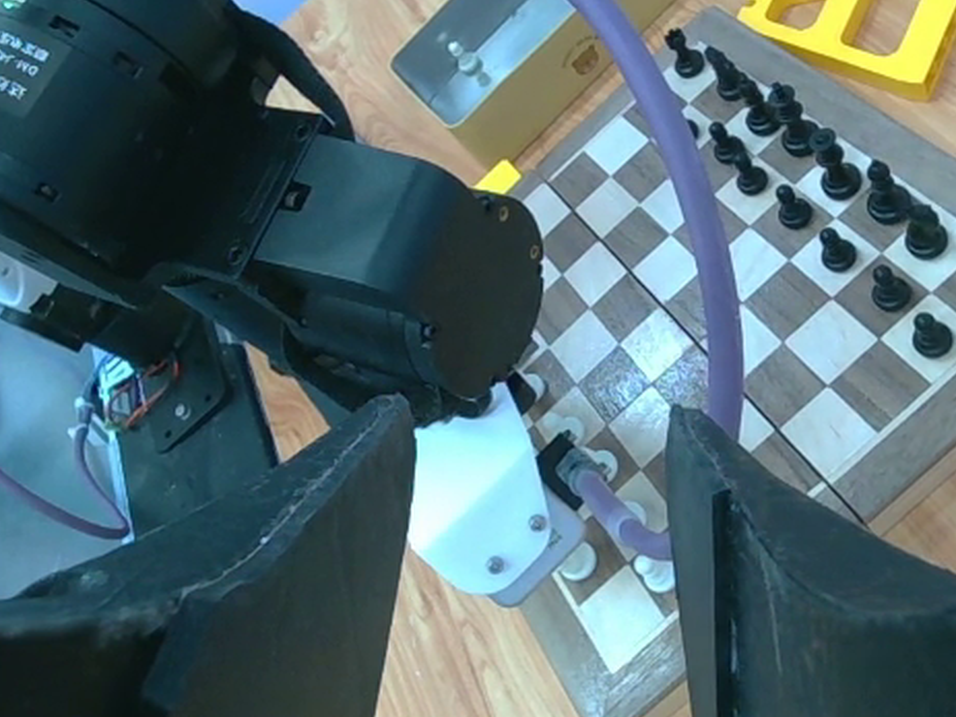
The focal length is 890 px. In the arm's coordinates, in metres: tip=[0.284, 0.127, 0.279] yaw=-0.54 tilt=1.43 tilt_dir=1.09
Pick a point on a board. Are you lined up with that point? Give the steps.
Board: pixel (868, 416)
Going straight down, the gripper lands at: (856, 665)
Error right in the picture ≈ 0.025 m
Error up in the picture ≈ 0.092 m
Picture right, in the arm's axes = (cos(yaw), sin(yaw)) = (cos(-0.54), sin(-0.54)) = (0.858, -0.514)
Picture up, in the arm's axes = (-sin(yaw), cos(yaw)) = (0.514, 0.858)
Move = error right * picture right + error up * picture up = 0.025 * (0.858, -0.514) + 0.092 * (0.514, 0.858) = (0.069, 0.066) m
Target = tip + move = (0.284, 0.127) + (0.069, 0.066) = (0.353, 0.193) m
Distance to move = sqrt(0.069^2 + 0.066^2) = 0.095 m
Lined up (within 0.02 m)? 0.095 >= 0.02, so no
